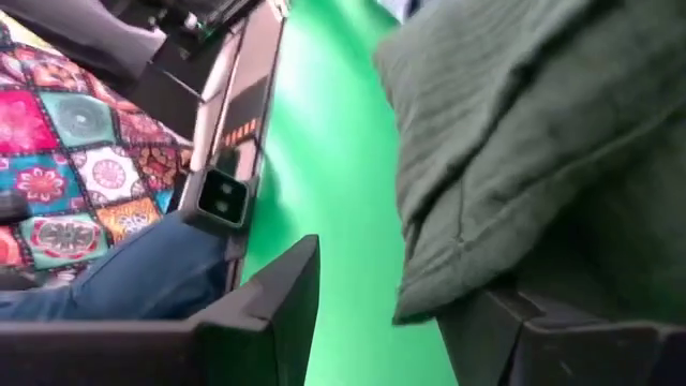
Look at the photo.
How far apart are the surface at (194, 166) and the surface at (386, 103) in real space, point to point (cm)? 247.4cm.
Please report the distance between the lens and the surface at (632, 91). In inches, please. 2.8in.
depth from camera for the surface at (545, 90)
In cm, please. 7.4cm.
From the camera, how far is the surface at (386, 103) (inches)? 10.5in.
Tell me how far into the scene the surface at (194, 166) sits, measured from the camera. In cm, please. 248.4cm.
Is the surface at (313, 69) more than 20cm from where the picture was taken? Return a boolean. True
